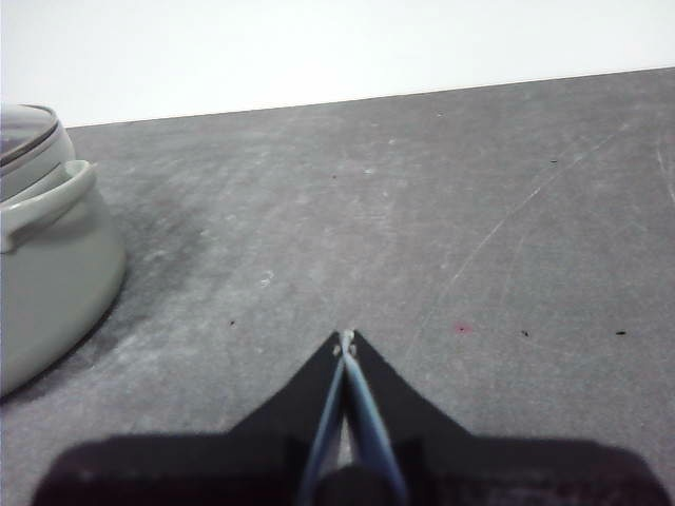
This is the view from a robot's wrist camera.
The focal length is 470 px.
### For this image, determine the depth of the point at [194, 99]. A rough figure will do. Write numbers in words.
thirty-two inches

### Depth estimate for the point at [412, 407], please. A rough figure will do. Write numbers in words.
three inches

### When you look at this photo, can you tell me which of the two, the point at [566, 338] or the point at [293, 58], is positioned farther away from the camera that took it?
the point at [293, 58]

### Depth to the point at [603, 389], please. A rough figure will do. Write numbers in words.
ten inches

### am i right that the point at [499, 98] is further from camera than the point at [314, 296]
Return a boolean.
true

